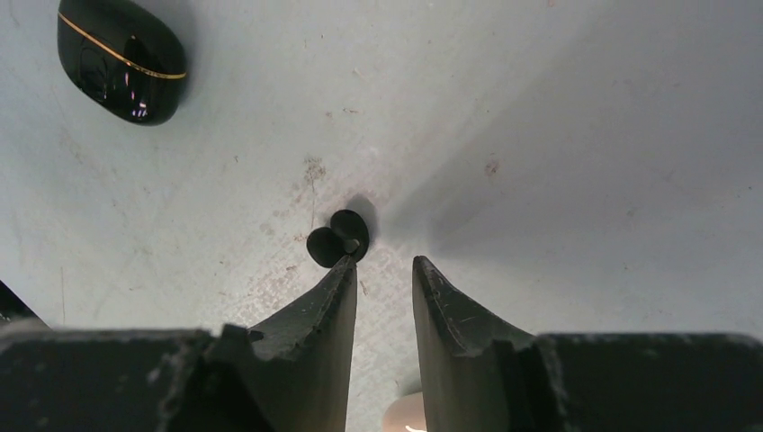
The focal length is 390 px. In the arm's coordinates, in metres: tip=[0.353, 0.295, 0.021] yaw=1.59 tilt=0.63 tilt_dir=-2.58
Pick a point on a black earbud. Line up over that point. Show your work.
Black earbud: at (337, 240)
Spot straight below the gripper: (394, 249)
Gap right in the picture ≈ -0.023 m
Gap up in the picture ≈ 0.003 m
Picture right, in the arm's axes = (cos(yaw), sin(yaw)) = (cos(1.59), sin(1.59)) = (-0.019, 1.000)
Picture up, in the arm's axes = (-sin(yaw), cos(yaw)) = (-1.000, -0.019)
Move = gap right * picture right + gap up * picture up = -0.023 * (-0.019, 1.000) + 0.003 * (-1.000, -0.019) = (-0.003, -0.023) m
Target = tip + move = (0.353, 0.295) + (-0.003, -0.023) = (0.350, 0.272) m
Distance to move = sqrt((-0.003)^2 + (-0.023)^2) = 0.023 m
Lined up before moving (within 0.02 m)? 0.023 >= 0.02, so no
